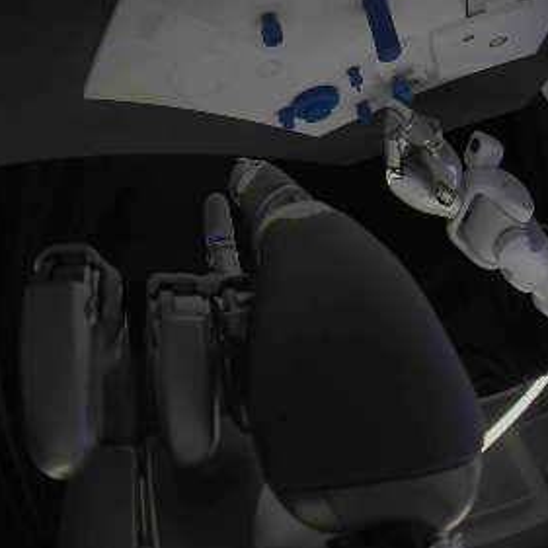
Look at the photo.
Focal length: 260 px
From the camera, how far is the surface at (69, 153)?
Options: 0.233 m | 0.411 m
0.233 m
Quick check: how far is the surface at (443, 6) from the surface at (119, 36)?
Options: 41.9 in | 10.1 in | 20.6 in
10.1 in
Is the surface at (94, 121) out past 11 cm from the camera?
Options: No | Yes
Yes
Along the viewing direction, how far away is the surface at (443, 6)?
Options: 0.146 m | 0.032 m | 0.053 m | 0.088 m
0.146 m
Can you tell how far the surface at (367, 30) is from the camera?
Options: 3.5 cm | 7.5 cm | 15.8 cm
15.8 cm
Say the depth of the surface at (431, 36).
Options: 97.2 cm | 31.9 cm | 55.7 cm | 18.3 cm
18.3 cm
